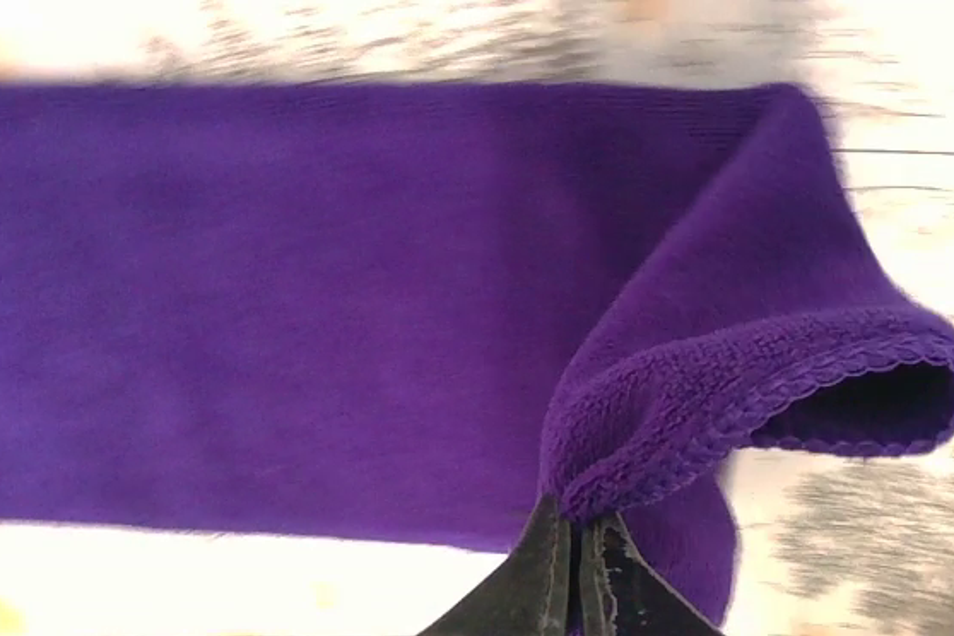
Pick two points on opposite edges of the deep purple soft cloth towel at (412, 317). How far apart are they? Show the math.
Actual size: about 14.4 cm
Edges: (411, 540), (414, 85)
Size in pixels = sqrt((414 - 411)^2 + (540 - 85)^2) = 455 px
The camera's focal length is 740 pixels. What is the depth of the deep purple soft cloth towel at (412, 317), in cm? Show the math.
Depth = focal length * actual size / size in pixels = 740 * 14.4 / 455 = 23.4 cm
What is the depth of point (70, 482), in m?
0.263
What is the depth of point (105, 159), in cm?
21.5
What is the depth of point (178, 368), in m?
0.239
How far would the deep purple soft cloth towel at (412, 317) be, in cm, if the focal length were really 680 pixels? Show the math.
Depth = focal length * actual size / size in pixels = 680 * 14.4 / 455 = 21.5 cm
